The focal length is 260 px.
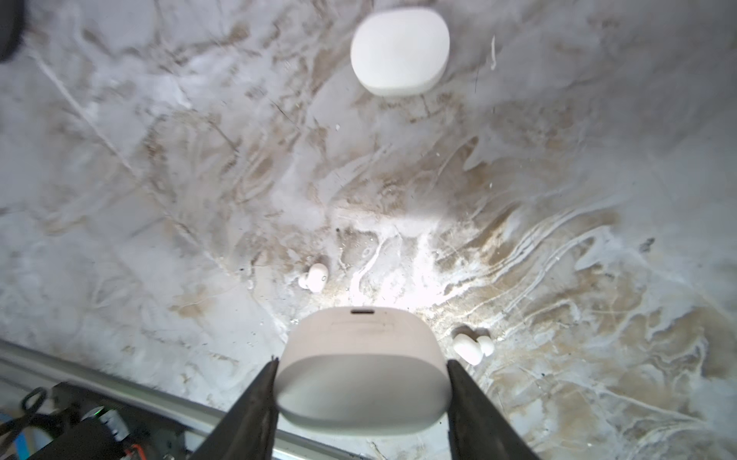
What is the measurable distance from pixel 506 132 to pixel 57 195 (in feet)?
1.464

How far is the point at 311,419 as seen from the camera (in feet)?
0.269

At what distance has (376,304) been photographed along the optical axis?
20.8 cm

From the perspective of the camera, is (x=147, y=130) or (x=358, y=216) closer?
(x=358, y=216)

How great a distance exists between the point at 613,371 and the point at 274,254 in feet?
0.849

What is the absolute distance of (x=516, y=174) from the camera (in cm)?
16.9

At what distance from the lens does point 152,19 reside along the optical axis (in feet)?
0.727

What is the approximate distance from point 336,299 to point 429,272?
80 mm

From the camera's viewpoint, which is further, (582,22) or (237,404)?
(582,22)

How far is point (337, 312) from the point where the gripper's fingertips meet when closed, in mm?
22

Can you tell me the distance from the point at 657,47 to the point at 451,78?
0.109 m

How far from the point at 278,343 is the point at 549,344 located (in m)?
0.217

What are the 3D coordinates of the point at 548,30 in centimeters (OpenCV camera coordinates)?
(11.2, -11.0, 15.4)

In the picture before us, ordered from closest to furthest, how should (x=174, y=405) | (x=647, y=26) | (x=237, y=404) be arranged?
(x=237, y=404), (x=647, y=26), (x=174, y=405)

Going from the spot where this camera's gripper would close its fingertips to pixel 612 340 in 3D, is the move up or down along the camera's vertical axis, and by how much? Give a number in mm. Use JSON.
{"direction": "down", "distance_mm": 19}

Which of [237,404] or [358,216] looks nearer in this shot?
[237,404]

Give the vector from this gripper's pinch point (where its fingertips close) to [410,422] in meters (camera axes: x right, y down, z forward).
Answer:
(0.017, 0.009, -0.011)

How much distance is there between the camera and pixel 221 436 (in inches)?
2.45

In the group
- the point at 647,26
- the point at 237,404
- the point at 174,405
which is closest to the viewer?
the point at 237,404

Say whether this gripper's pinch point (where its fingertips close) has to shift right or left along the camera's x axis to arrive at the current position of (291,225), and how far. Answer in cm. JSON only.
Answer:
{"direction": "left", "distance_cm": 5.8}

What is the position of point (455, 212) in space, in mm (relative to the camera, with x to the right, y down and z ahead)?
(65, -9, 182)

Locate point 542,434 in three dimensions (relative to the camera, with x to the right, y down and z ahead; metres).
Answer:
(0.133, 0.143, 0.189)

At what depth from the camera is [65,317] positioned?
1.027 feet

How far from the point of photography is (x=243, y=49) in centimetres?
20.5

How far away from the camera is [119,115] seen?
0.246 metres

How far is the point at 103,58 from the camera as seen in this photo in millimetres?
241

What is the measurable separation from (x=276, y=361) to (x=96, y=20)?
0.340m
